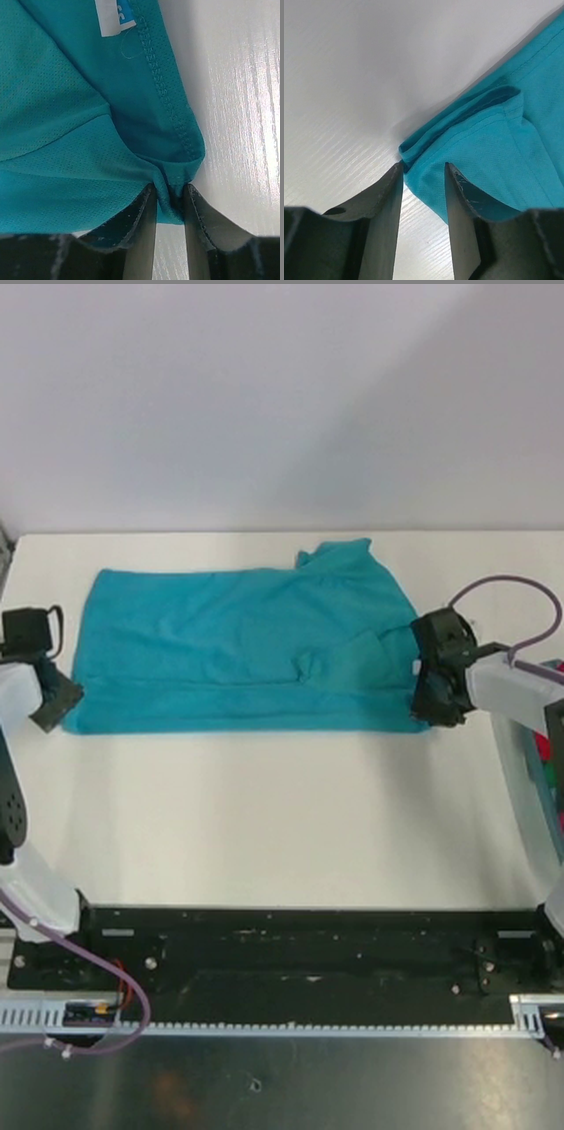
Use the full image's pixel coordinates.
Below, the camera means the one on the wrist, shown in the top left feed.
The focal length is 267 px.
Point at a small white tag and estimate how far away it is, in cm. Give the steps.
Location: (113, 15)
Edges: (97, 17), (131, 11)
Apparent span = √((131 - 97)² + (17 - 11)²) = 35 px
Actual span ≈ 1.4 cm
Distance = focal length × actual span / apparent span = 267 × 1.4 / 35 = 10.7 cm
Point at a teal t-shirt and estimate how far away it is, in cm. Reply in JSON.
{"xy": [40, 97], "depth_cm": 13.8}
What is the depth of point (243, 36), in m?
0.127
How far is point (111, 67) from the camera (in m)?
0.134
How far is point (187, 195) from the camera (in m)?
0.126
